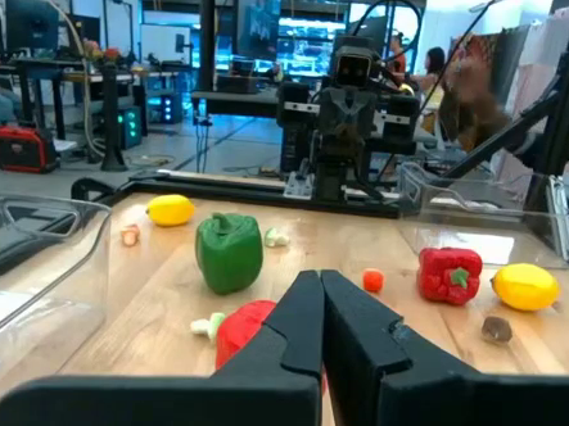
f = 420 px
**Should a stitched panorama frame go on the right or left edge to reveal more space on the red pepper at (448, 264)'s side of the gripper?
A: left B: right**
B

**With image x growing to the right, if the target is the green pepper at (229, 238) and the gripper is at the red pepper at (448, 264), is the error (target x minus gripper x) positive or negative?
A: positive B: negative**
B

